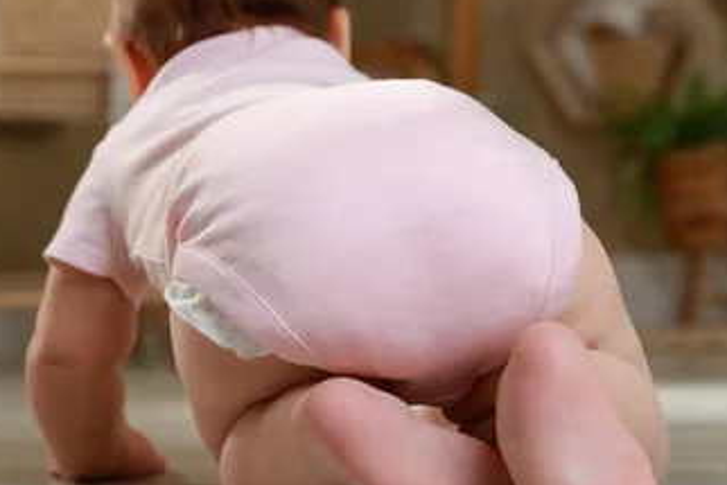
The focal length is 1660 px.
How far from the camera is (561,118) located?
3248 mm

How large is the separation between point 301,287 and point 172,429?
637 millimetres

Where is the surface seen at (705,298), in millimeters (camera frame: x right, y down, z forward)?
(596, 99, 2939)

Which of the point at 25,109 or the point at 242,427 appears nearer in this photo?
the point at 242,427

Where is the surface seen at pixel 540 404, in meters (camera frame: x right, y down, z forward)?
(0.07, 0.07, 0.67)

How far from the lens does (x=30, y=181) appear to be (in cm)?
304

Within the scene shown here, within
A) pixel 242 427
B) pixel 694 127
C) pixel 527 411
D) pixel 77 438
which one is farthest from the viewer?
pixel 694 127

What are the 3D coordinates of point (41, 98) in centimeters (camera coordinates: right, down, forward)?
(-47, -21, 238)

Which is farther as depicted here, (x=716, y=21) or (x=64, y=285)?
(x=716, y=21)

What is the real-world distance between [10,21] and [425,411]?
163 centimetres

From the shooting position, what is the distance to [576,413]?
0.67 metres

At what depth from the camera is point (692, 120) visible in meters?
2.88

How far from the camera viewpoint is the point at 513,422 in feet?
2.22

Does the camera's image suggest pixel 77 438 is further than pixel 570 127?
No

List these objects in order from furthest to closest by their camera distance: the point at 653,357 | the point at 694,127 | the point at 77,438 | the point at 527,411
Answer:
the point at 694,127
the point at 653,357
the point at 77,438
the point at 527,411

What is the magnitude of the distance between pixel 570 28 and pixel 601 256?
2.41 meters

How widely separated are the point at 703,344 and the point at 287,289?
191 cm

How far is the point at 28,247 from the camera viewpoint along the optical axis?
3.05 m

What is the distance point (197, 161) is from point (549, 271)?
0.18 m

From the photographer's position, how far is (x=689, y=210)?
286cm

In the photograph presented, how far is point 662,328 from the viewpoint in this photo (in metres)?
2.93

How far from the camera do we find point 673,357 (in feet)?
7.54

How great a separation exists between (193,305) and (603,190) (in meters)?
2.49
